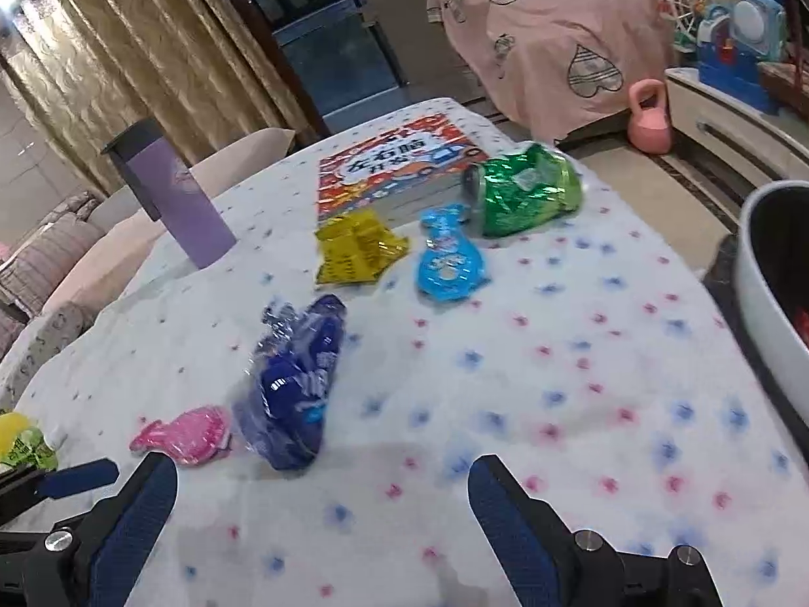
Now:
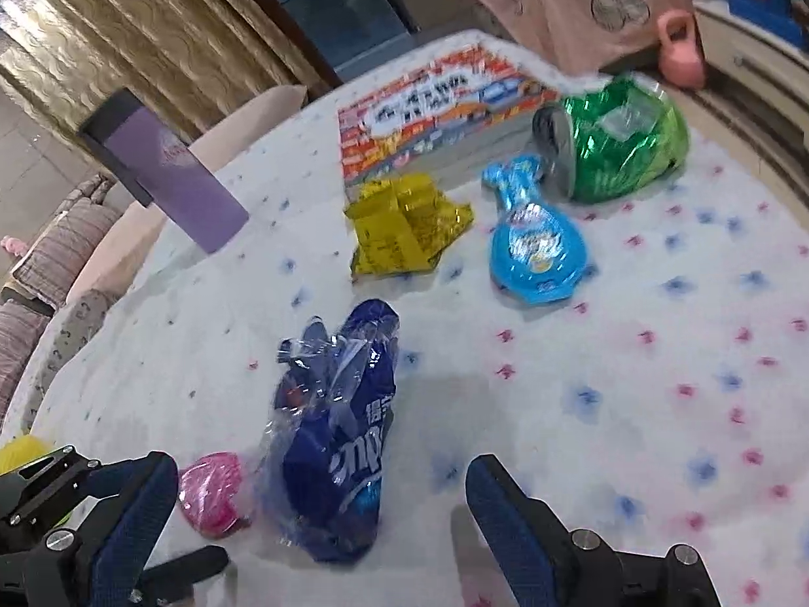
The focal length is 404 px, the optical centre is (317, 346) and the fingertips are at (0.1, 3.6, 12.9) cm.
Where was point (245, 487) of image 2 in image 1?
[223, 427]
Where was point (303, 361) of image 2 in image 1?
[279, 325]
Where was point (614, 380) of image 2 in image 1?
[494, 347]
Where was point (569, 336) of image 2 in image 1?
[465, 322]
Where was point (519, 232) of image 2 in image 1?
[437, 255]
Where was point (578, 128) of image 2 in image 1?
[488, 183]
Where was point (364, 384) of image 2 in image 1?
[318, 340]
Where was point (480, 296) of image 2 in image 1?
[406, 298]
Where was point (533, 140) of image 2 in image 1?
[462, 192]
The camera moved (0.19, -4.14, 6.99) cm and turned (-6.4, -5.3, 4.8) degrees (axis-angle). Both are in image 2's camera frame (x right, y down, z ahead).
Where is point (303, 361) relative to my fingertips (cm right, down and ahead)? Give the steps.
Same point in image 1: (279, 325)
Lens distortion: small
Without the rotation = (279, 325) rotated by (6.4, 5.3, -4.8) degrees = (313, 281)
Shift in y = 281 - 361 = -80 px
Pixels from centre = 281 - 346 = -65 px
Depth = (focal length · move down - pixels from centre · move ahead) / shift = (404 · (-4.14) - (-65) · 6.99) / (-80) = (-1672.56 - (-454.35)) / (-80) = -1218.21 / (-80) = 15.2 cm
Right of the camera = (x - centre x) · depth / focal length = (303 - 317) · 15.2 / 404 = -0.5 cm
Down from the camera = (y - centre y) · depth / focal length = (361 - 346) · 15.2 / 404 = 0.6 cm
From the fingertips = (right, down, depth) - fingertips = (-0.5, 0.6, 15.2) - (0.1, 3.6, 12.9) = (-0.6, -3.0, 2.3) cm
Between the fingers? no
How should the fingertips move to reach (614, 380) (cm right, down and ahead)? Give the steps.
Same point in image 1: (494, 347)
Lens distortion: too large to triangulate
Estimated depth ≈ 11.5 cm
Right of the camera ≈ 10.6 cm
Down from the camera ≈ 1.2 cm
From the fingertips = (right, down, depth) - fingertips = (10.6, 1.2, 11.5) - (0.1, 3.6, 12.9) = (10.5, -2.4, -1.4) cm
Between the fingers? no
